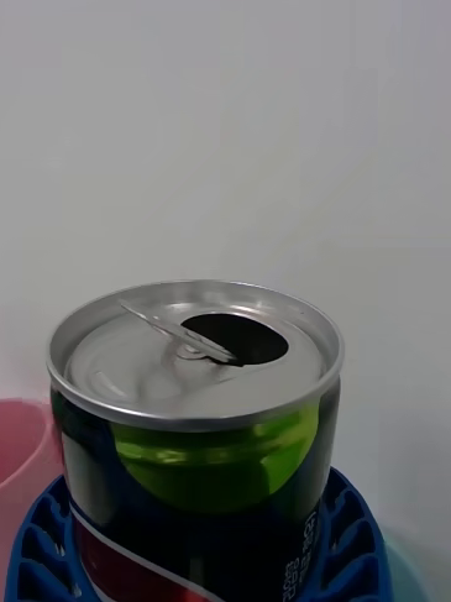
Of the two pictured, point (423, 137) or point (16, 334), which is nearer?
point (423, 137)

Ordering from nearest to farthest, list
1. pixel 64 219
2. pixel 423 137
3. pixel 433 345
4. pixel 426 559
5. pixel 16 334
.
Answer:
pixel 423 137
pixel 433 345
pixel 426 559
pixel 64 219
pixel 16 334

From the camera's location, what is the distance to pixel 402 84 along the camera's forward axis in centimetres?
17.4

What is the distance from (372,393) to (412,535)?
0.267 feet

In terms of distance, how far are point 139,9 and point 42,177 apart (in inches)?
4.87

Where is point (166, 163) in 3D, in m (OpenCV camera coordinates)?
(-0.030, -0.069, 0.243)

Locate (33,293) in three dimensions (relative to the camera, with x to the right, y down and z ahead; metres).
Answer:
(-0.144, -0.006, 0.357)

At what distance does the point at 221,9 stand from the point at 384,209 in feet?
0.344

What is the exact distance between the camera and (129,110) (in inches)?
9.56

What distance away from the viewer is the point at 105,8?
229mm

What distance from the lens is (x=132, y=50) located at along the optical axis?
0.229m

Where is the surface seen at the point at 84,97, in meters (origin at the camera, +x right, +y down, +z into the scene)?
(-0.075, -0.109, 0.256)

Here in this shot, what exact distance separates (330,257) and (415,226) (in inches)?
1.48

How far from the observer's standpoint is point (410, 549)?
9.76 inches

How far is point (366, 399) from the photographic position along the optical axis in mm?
230

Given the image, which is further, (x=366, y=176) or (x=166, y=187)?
(x=166, y=187)

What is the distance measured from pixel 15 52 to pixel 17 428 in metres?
0.316

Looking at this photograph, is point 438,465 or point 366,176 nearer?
point 366,176

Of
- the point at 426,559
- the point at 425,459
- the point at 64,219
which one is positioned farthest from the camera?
the point at 64,219

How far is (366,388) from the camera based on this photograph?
227 millimetres

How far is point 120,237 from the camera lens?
28.1cm

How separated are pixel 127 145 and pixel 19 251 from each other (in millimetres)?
145

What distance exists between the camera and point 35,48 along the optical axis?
10.35 inches
